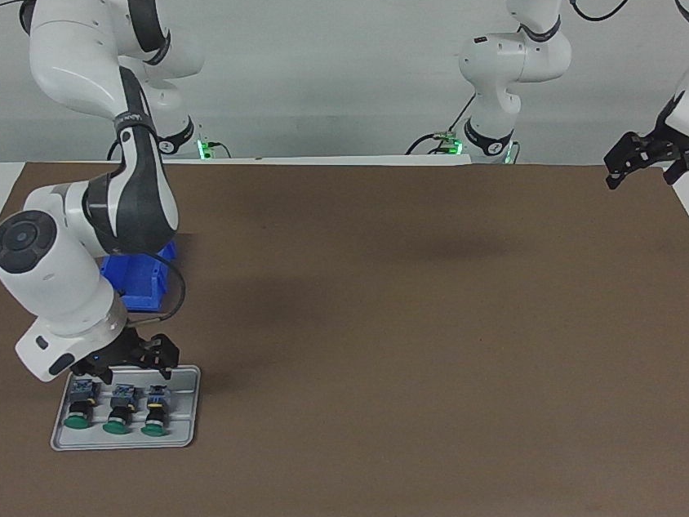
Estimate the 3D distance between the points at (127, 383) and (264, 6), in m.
1.209
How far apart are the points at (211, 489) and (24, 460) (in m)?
0.316
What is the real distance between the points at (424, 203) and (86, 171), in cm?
81.2
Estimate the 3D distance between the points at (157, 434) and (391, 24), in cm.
138.6
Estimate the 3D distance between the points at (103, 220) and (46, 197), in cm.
6.8
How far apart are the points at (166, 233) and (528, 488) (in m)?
0.690
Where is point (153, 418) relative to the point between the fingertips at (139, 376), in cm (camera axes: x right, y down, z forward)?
0.0, 8.6, 6.4
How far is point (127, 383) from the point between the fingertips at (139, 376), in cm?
11.9
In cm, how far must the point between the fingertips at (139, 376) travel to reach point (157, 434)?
12.6
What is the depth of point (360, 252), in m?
1.092
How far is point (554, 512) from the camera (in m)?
0.792
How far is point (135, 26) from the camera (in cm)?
78.1
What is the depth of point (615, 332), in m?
0.985
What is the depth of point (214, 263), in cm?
107.0
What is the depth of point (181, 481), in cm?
81.4
